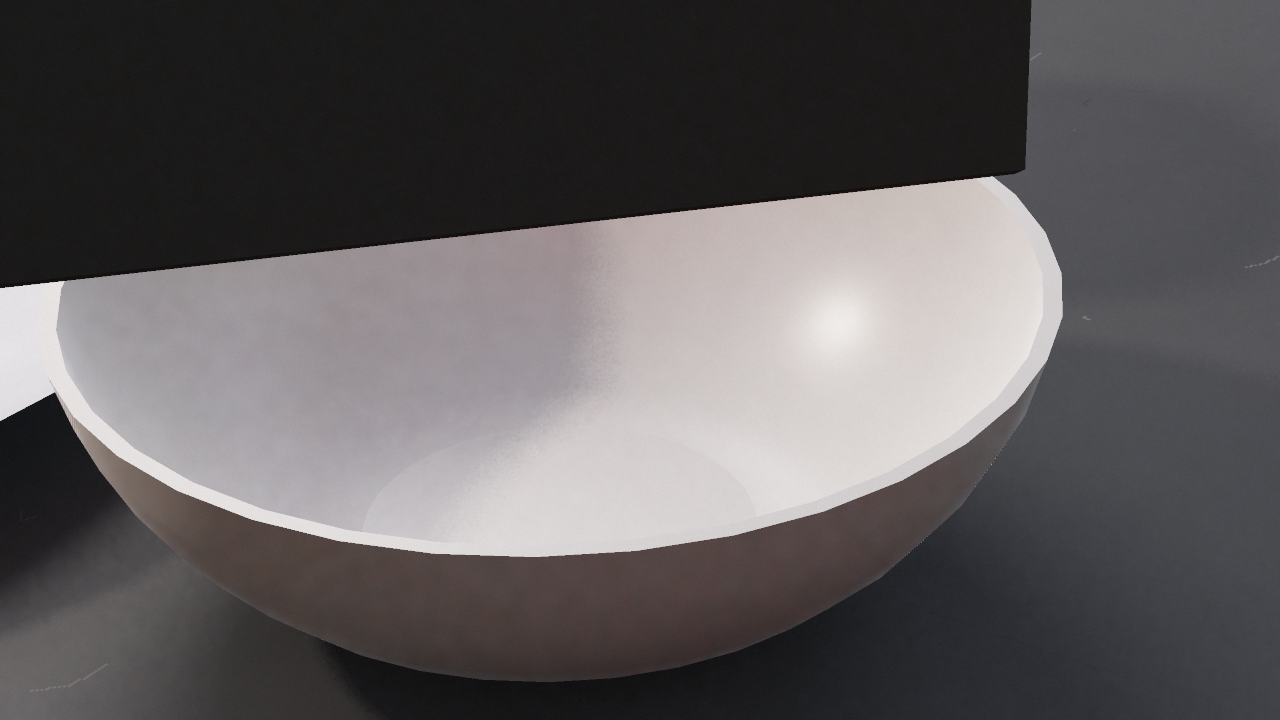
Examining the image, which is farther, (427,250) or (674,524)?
(427,250)

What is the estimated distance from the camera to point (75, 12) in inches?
15.59

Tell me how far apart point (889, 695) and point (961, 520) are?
52 millimetres

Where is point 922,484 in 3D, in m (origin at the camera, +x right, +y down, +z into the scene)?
(0.041, 0.018, 0.512)

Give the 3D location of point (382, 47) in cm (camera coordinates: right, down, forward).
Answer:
(-2.9, -3.6, 40.6)

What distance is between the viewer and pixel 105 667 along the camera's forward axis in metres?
0.557

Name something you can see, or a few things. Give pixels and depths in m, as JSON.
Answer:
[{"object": "bowl", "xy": [569, 420], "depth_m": 0.613}]

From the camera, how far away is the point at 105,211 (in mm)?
409

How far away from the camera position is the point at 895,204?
0.606 m

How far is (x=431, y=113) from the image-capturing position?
41.1 centimetres

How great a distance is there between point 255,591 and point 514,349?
0.378 ft

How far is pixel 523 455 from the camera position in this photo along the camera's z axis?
60.3cm

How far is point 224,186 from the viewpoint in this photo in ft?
1.345

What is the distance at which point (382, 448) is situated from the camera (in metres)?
0.604

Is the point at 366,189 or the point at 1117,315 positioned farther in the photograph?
the point at 1117,315

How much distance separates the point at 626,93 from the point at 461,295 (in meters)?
0.214

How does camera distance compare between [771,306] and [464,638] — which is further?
[771,306]
